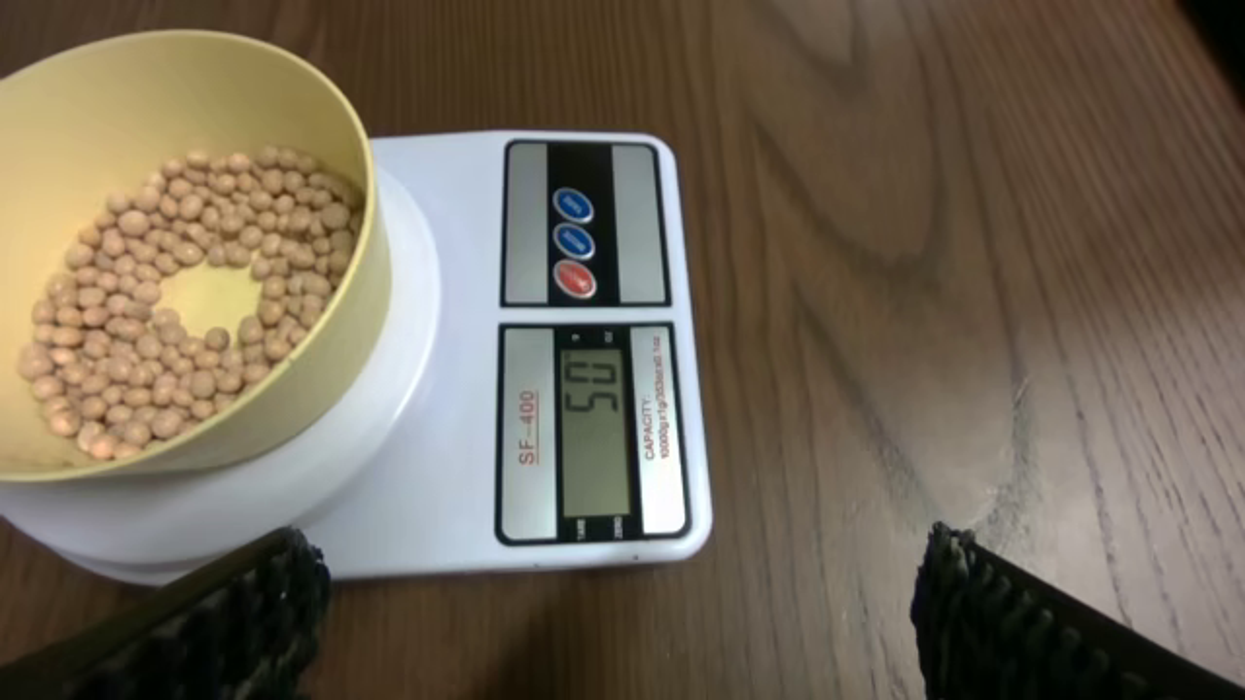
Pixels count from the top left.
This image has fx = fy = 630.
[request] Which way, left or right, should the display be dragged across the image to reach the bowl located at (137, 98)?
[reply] left
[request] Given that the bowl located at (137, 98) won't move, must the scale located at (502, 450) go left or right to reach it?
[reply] left
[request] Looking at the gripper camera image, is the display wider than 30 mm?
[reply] no
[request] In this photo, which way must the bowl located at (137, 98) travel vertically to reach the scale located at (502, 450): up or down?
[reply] down
